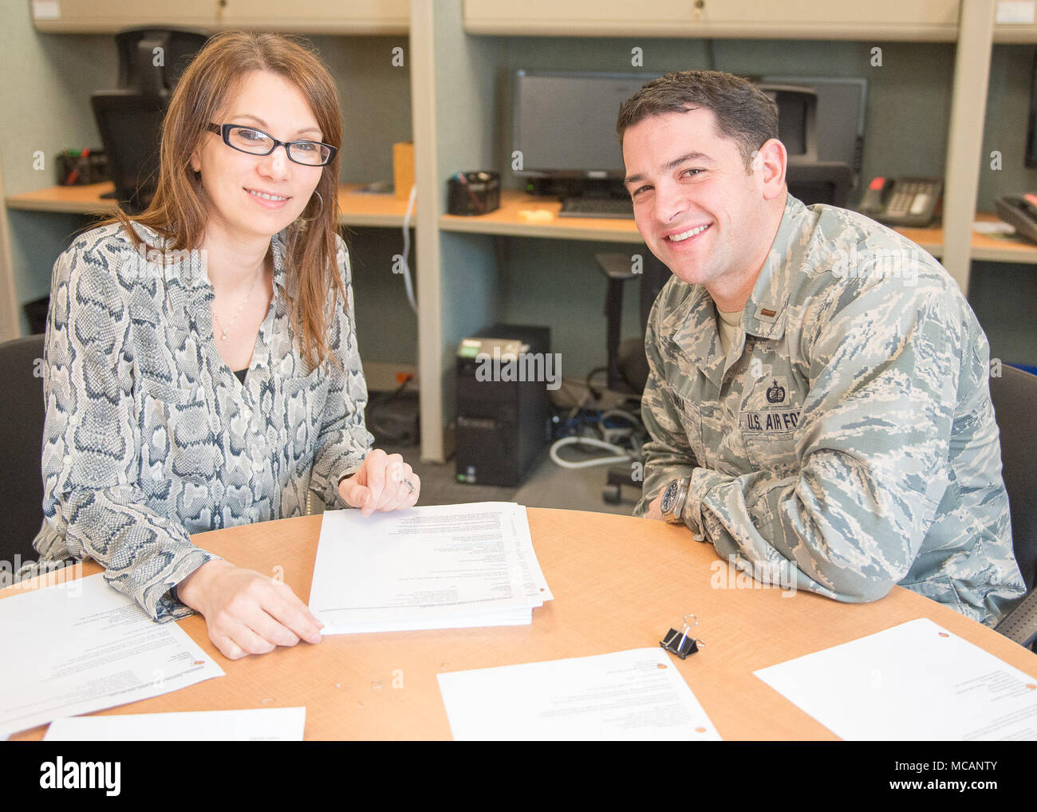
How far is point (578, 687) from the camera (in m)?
0.856
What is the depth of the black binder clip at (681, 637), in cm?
94.2
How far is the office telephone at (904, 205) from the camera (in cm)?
284.2
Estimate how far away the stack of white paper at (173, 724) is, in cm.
81.7
